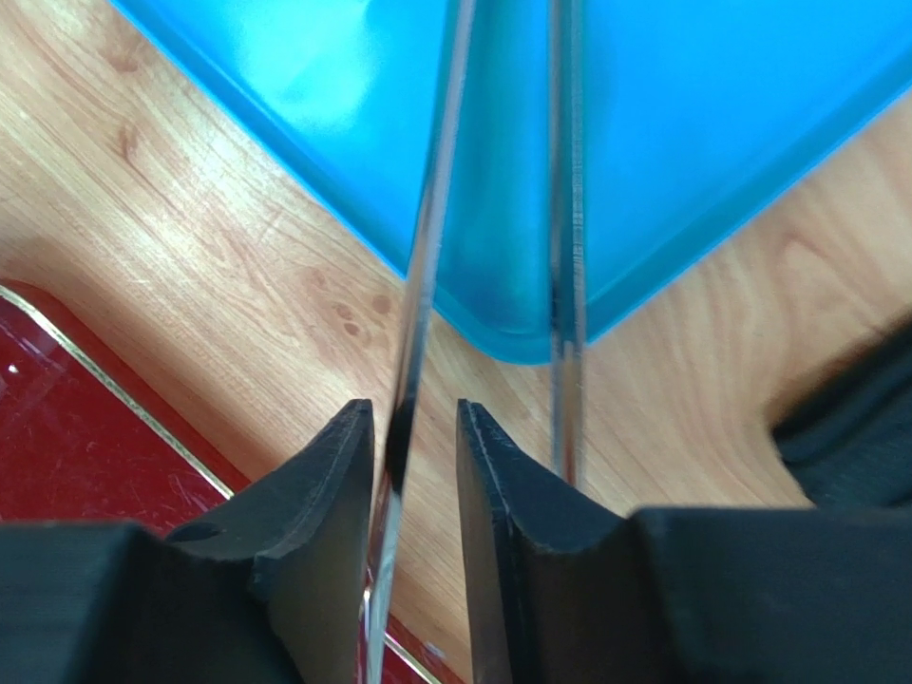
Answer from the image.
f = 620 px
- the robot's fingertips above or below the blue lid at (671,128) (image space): below
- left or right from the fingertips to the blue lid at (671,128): right
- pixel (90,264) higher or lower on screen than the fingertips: higher
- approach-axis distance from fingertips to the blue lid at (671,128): 5 centimetres
